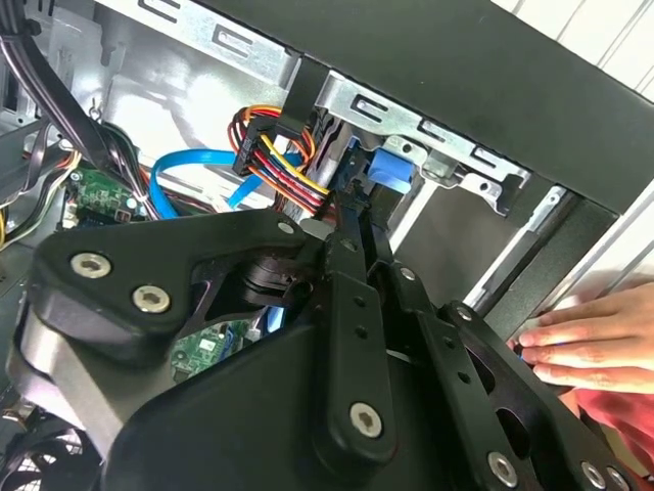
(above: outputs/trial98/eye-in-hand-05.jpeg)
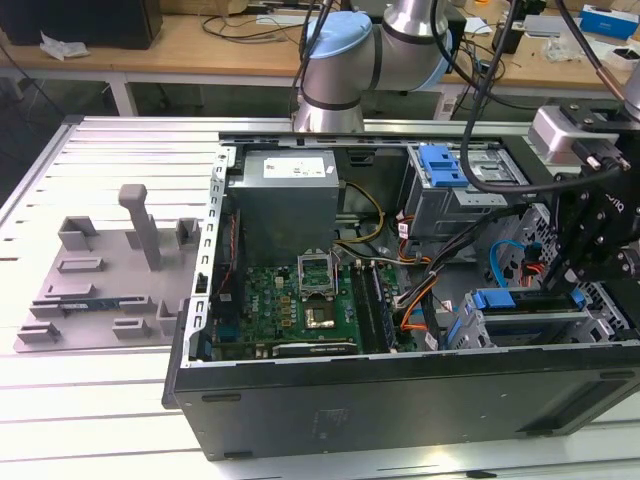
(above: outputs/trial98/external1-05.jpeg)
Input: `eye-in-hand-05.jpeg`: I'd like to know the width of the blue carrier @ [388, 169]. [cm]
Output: 1.7 cm
